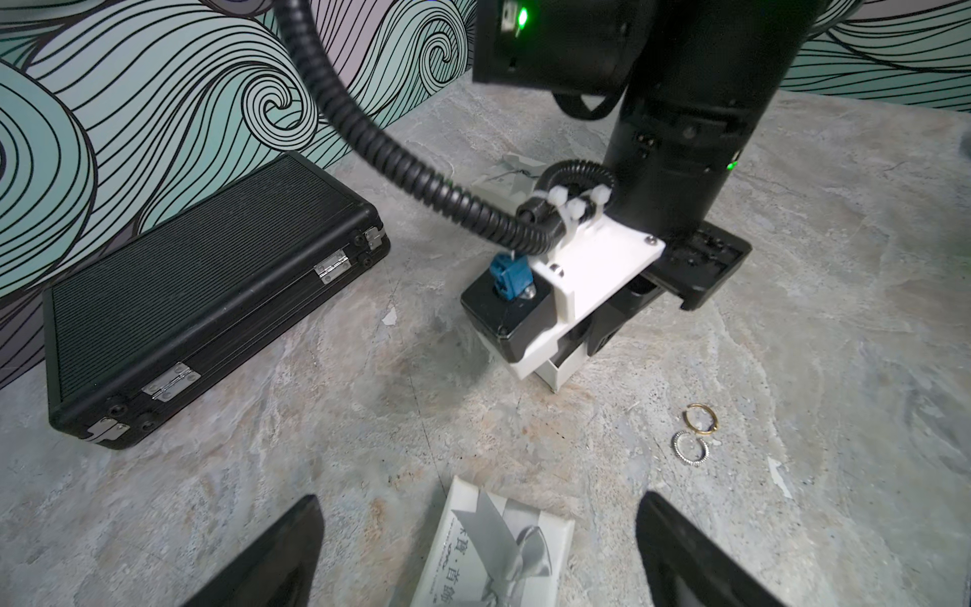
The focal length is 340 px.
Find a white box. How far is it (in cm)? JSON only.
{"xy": [493, 529], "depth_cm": 18.7}
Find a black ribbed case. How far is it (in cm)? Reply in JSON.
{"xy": [153, 321], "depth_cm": 29.8}
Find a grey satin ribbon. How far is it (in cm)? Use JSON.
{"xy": [514, 557], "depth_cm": 17.6}
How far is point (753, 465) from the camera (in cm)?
22.0
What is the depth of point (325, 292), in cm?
35.7
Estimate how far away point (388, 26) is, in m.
0.575
